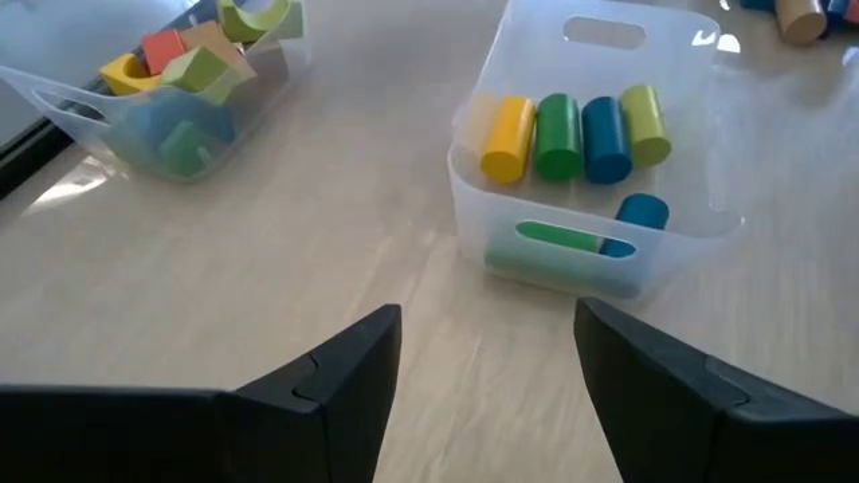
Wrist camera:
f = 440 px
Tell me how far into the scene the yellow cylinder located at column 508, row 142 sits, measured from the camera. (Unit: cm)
The camera is 28.8 cm from the yellow cylinder located at column 508, row 142.

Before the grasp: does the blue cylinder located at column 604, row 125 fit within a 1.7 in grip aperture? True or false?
true

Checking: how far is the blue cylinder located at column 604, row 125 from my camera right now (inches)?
The depth is 11.6 in.

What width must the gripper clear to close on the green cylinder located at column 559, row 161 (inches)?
Approximately 1.1 in.

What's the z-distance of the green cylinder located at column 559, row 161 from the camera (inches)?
Approximately 11.3 in.

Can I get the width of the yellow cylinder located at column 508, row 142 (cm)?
I'd estimate 2.8 cm.

